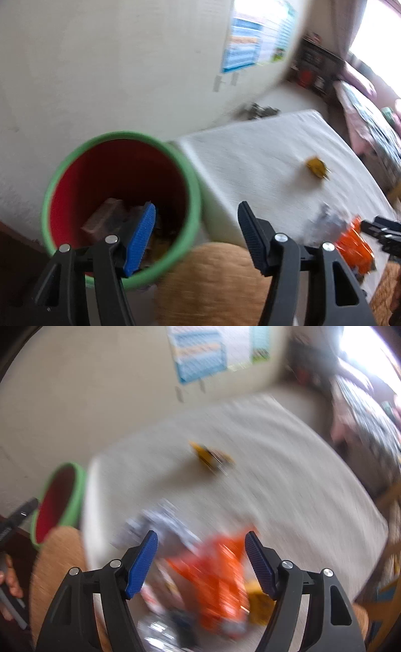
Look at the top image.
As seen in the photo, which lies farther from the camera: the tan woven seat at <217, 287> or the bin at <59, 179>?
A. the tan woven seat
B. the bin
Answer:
B.
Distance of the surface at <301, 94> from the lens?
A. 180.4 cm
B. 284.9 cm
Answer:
A.
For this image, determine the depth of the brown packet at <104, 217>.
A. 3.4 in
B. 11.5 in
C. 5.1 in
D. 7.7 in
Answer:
B.
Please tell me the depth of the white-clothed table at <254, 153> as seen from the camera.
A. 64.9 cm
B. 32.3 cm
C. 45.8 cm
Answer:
B.
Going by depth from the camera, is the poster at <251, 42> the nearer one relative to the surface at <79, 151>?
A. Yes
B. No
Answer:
B.
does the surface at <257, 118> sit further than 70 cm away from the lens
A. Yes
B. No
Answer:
A.
